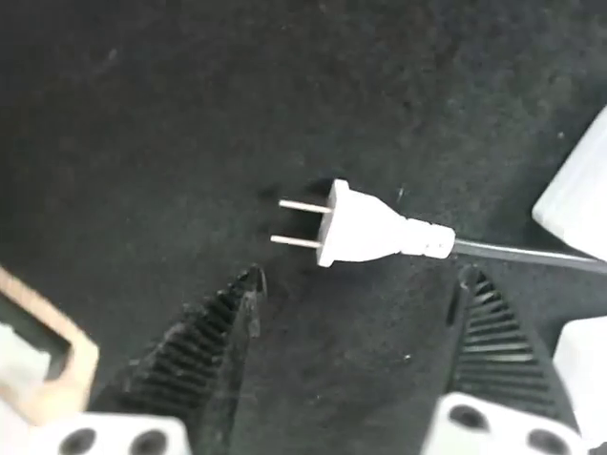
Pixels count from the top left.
Does the camera see the white two-prong plug at (365, 233) at a greater distance than pixel (482, 379)? Write 1 for yes and 0 for no.
Answer: 1
How far apart are pixel (108, 224) and the white two-prong plug at (365, 233) in real space, point to point? Answer in a sentence.
Answer: The distance separating pixel (108, 224) and the white two-prong plug at (365, 233) is roughly 7.7 cm.
Find the depth of pixel (136, 77). Answer in a sentence.
Answer: By my estimate, pixel (136, 77) is 11.3 cm from the camera.
